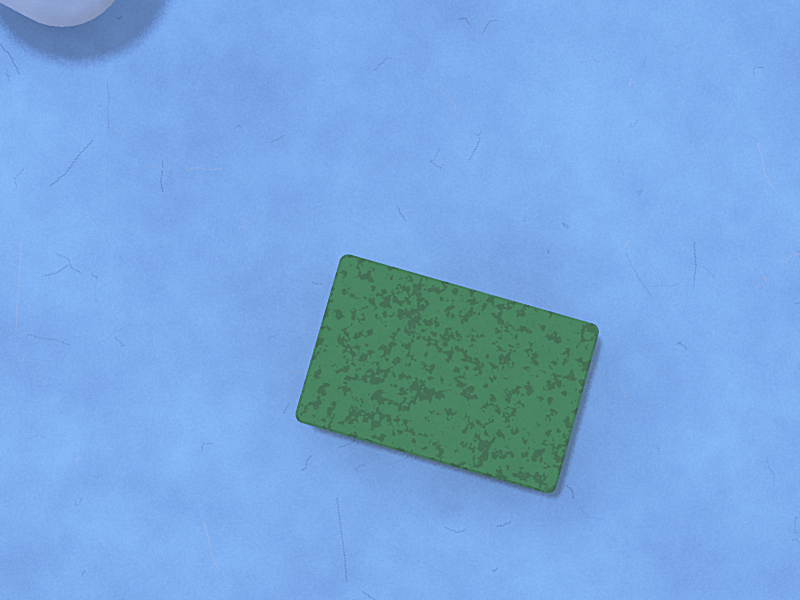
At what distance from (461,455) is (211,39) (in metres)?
0.200

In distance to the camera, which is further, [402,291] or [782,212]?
[782,212]

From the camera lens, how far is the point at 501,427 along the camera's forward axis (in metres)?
0.509

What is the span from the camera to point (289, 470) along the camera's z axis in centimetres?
54.1

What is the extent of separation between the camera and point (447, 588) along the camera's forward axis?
538mm

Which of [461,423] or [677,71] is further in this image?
[677,71]

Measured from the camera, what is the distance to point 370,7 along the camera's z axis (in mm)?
554

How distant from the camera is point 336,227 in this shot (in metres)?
0.548

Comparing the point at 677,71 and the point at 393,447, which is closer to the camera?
the point at 393,447

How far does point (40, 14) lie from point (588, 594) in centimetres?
31.6

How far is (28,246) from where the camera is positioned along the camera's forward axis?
0.548 metres

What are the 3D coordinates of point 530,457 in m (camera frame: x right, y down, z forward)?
(0.049, 0.060, 0.508)

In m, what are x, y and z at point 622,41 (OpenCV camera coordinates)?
(0.092, -0.107, 0.553)

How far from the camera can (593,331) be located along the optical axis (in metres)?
0.511

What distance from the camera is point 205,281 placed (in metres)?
0.547

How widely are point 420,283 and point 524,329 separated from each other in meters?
0.043

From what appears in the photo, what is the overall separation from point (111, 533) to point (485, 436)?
15.8 centimetres

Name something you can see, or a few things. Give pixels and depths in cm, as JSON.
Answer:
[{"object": "sponge", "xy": [447, 373], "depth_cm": 51.0}]
